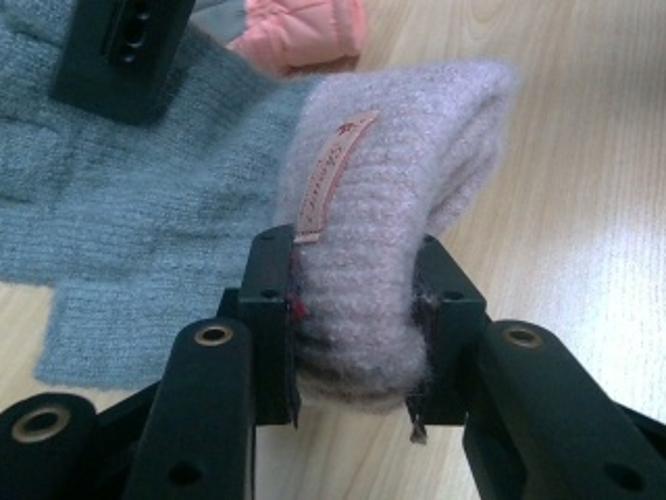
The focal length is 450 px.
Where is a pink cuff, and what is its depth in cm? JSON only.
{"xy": [304, 32], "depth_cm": 24.8}
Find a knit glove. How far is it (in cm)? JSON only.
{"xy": [113, 211], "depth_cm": 12.3}
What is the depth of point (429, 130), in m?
0.10
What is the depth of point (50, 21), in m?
0.10
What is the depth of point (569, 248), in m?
0.19
